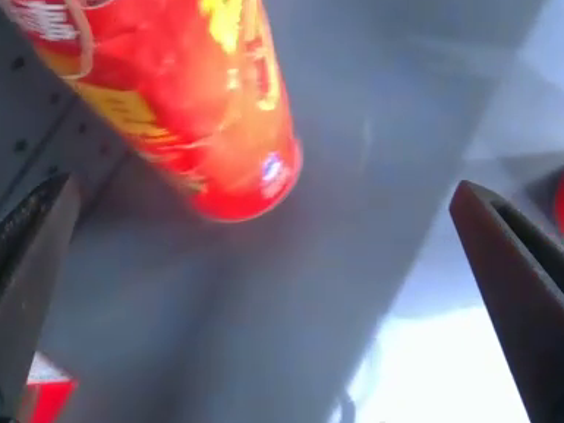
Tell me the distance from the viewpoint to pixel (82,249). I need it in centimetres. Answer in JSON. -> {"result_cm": 24.0}
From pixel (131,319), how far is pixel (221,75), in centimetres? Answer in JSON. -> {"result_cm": 14.1}
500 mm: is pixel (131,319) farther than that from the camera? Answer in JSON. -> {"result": false}
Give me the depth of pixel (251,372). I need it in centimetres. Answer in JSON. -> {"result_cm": 21.6}
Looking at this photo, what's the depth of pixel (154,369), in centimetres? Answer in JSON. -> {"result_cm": 21.9}
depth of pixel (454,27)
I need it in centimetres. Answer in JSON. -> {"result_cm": 27.6}
